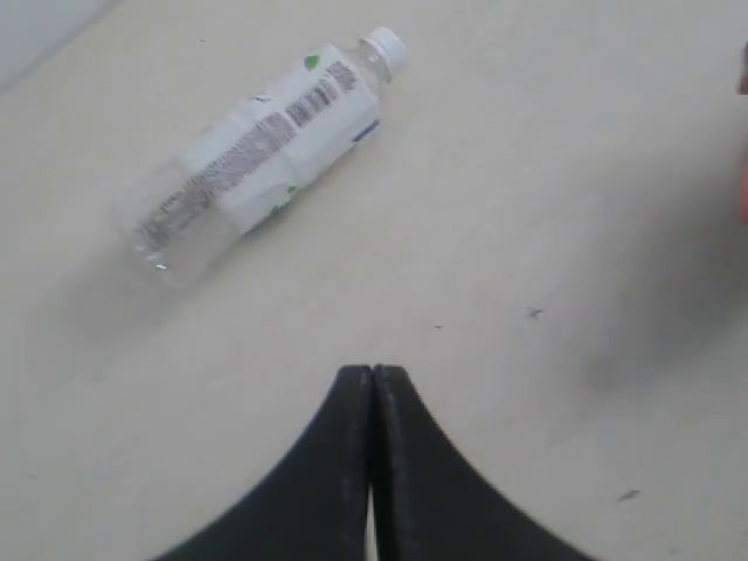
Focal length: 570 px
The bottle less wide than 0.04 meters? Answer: Nope
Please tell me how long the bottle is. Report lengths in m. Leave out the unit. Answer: 0.208
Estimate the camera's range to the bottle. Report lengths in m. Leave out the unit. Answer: 0.335
